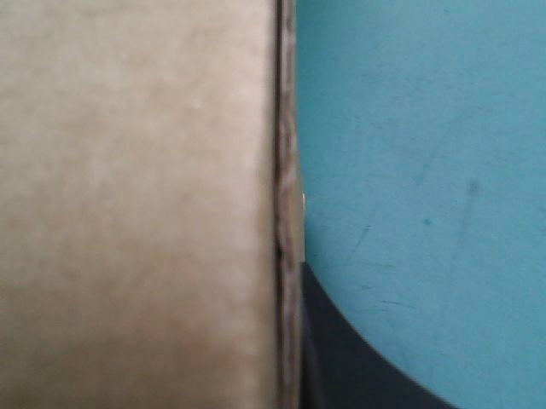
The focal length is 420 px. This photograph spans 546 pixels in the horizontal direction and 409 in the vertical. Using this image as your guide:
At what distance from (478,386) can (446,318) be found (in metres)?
0.035

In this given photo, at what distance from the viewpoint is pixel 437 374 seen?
0.222 m

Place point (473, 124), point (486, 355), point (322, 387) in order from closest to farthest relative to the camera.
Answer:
point (322, 387), point (486, 355), point (473, 124)

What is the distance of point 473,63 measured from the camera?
11.13 inches

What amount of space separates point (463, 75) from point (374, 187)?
0.098 meters

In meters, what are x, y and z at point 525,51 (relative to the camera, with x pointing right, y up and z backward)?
(0.166, 0.088, -0.279)

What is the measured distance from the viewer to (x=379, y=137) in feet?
0.903

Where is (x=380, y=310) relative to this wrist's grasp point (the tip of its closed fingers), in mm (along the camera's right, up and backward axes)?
(60, -39, -115)

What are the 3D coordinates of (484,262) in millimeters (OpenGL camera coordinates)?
(119, -43, -238)

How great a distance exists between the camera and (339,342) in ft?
0.263

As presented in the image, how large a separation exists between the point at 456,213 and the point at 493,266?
0.035m

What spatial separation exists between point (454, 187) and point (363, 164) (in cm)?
5.5

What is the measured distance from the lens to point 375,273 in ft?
0.804

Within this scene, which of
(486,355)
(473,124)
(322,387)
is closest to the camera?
(322,387)

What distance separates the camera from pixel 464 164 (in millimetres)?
260

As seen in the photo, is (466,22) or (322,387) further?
(466,22)

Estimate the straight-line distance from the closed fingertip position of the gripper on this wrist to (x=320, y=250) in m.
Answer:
0.136

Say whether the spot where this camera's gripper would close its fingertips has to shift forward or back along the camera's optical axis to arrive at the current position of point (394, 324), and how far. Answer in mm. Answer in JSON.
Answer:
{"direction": "forward", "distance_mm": 112}

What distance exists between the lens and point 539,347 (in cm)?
21.9

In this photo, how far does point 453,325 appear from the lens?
22.9cm

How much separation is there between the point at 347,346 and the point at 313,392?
15 mm

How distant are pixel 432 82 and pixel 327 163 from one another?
90 millimetres

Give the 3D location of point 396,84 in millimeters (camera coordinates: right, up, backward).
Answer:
(84, 68, -287)

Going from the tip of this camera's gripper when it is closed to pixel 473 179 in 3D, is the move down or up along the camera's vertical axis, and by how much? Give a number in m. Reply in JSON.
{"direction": "up", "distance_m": 0.035}

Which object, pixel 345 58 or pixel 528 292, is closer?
pixel 528 292

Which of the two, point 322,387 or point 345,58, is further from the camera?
point 345,58

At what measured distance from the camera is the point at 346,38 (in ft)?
1.003
